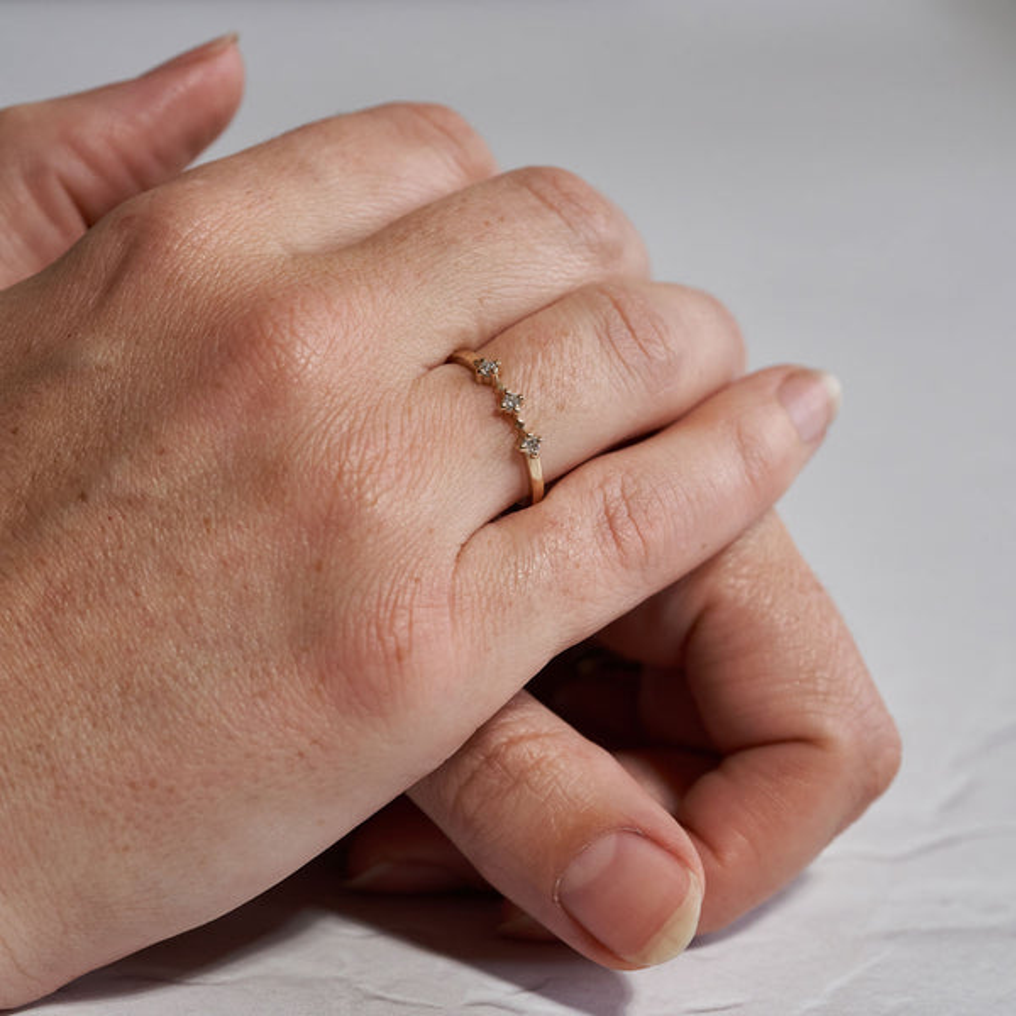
- How far back from the lens is the ring at (508, 408)? Measure in cm. No need to be exact.
- Around 24 centimetres.
- Please tell me whether the spot at pixel (850, 730) or the spot at pixel (283, 735) is farther from the camera.
- The spot at pixel (850, 730).
- Could you estimate how far the spot at pixel (473, 383) is from the camera? Measure in cm. No need to be exact.
- Around 24 centimetres.
- Guess how far the spot at pixel (327, 395) is from the lens. Measure in cm. No need to be exact.
- Around 23 centimetres.
